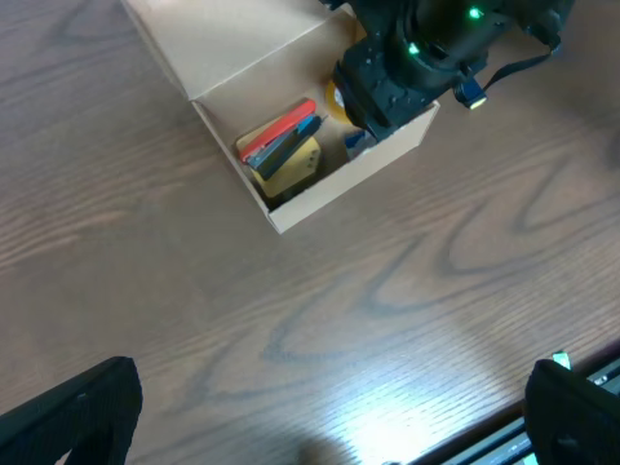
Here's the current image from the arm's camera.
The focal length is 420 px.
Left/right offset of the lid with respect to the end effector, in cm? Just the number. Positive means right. -11.2
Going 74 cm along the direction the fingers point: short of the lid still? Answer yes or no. no
